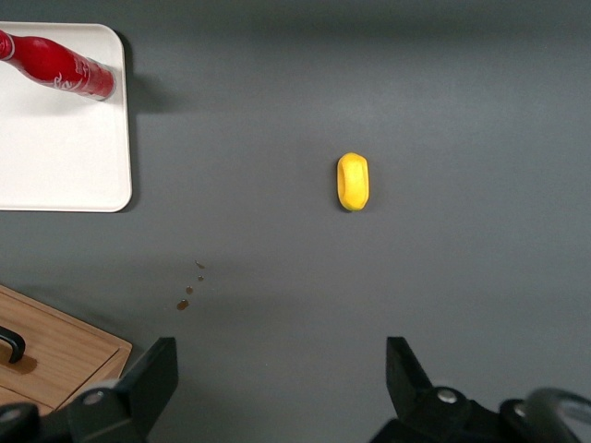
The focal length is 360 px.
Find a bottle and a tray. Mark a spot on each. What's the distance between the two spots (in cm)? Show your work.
Bottle: at (43, 60), depth: about 38.4 cm
Tray: at (65, 140), depth: about 52.0 cm
Difference across the image: about 8.8 cm
Depth difference = 52.0 - 38.4 = 13.6 cm
Total distance = sqrt(difference across the image^2 + depth difference^2) = sqrt(8.8^2 + 13.6^2) = 16.2 cm
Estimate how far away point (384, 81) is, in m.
0.51
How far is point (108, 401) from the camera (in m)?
0.10
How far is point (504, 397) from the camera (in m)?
0.59
